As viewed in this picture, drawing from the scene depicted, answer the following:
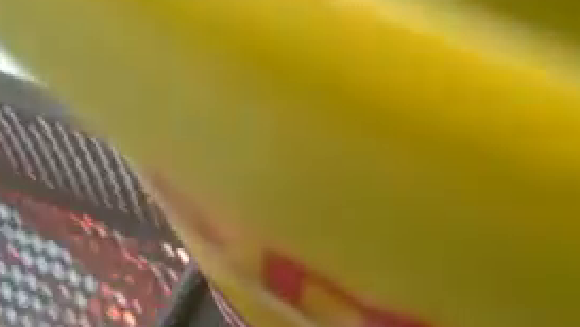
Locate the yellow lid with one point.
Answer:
(515, 79)

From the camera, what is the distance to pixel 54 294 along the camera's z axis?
15.74 inches

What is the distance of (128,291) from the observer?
1.287 ft

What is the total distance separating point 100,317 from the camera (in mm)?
387

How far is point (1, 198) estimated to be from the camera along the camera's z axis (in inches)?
17.12
